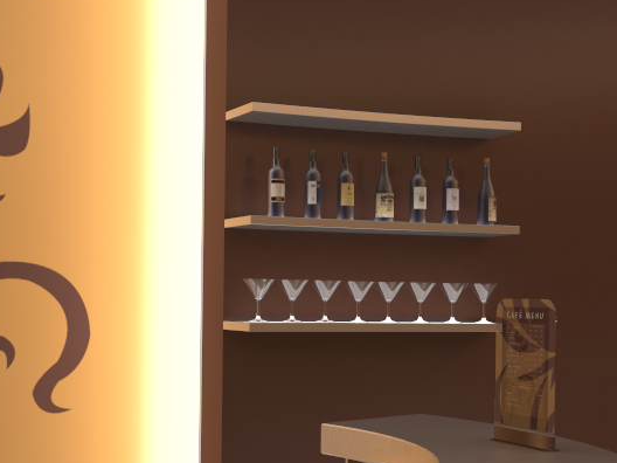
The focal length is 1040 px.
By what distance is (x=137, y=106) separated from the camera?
16.2 ft

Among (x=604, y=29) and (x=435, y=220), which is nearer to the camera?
(x=435, y=220)

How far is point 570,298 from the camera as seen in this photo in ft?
16.2

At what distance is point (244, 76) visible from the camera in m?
4.38

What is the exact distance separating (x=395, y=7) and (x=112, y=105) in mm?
1361

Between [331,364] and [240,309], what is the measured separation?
1.62ft

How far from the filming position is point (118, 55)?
16.0 ft

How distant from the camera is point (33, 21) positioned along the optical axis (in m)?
4.63

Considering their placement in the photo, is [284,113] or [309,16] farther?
[309,16]

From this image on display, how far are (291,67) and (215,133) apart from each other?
433 millimetres

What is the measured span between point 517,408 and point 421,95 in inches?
80.9

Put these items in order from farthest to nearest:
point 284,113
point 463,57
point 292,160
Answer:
point 463,57, point 292,160, point 284,113

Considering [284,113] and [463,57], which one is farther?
[463,57]

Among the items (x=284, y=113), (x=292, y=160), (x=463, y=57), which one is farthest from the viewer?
(x=463, y=57)

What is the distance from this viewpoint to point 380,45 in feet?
15.4

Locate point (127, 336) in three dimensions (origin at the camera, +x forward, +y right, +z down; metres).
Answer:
(4.84, -0.85, 0.49)

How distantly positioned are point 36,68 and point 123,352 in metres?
1.37

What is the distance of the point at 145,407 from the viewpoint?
192 inches

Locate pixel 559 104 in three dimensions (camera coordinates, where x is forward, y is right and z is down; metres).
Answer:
(4.97, 1.14, -0.58)

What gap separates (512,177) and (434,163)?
395 mm

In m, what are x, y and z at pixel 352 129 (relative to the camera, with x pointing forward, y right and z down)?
(4.57, 0.18, -0.44)

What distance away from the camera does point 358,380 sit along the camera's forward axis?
4.55 metres

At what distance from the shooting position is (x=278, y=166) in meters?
4.26
